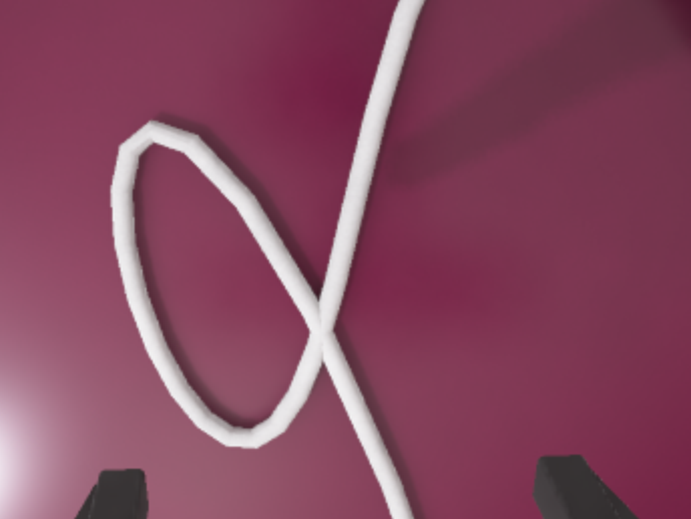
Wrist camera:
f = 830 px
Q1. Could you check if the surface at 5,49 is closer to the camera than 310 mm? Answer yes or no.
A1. Yes

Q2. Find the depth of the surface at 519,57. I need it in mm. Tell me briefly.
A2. 173 mm.

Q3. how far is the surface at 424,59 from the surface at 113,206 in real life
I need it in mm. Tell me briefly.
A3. About 71 mm.

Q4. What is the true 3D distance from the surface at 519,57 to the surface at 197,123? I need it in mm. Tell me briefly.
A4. 66 mm or so.

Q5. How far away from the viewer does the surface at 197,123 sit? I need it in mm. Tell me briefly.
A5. Its depth is about 173 mm.

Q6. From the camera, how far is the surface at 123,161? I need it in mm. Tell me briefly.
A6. 169 mm, roughly.

